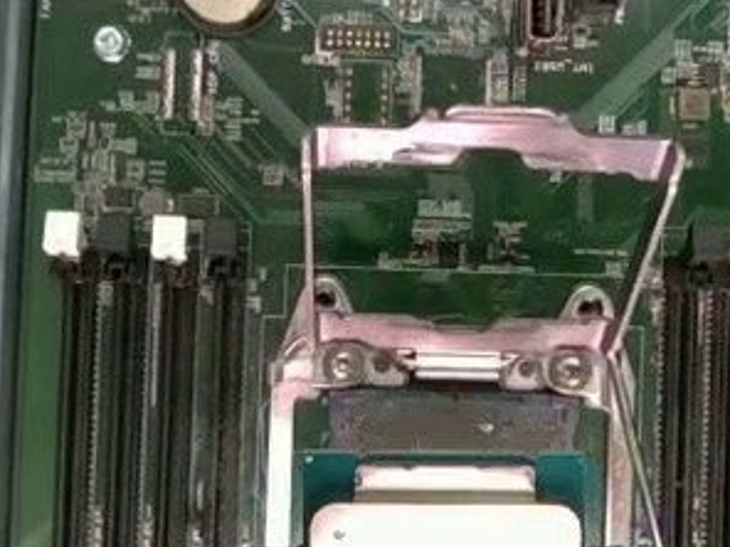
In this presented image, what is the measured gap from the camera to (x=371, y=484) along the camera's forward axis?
0.512 ft

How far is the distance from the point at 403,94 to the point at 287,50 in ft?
0.09

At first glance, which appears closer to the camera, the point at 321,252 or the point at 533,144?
the point at 533,144

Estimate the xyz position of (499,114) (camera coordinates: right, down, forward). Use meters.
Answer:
(0.020, -0.024, 0.145)

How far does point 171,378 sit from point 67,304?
2.6 centimetres

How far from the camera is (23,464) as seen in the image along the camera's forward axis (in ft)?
0.67

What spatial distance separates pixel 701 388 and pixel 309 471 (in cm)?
9.3

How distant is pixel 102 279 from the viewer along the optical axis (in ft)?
0.65

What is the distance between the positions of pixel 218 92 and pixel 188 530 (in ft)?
0.30

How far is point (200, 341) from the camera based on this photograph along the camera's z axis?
0.20 meters

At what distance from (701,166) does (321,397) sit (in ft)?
0.31

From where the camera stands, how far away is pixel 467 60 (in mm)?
204

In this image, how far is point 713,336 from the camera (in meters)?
0.20

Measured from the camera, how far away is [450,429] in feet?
0.64

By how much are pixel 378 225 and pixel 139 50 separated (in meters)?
0.06

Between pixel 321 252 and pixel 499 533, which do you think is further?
pixel 321 252

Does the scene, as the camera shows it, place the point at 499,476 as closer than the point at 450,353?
Yes

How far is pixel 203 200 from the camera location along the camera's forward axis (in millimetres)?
204

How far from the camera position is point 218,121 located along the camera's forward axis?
20.4 centimetres

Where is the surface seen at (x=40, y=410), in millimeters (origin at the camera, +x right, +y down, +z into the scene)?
(-66, 28, 205)

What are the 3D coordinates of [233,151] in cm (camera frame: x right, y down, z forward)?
(-2.8, -2.6, 20.4)
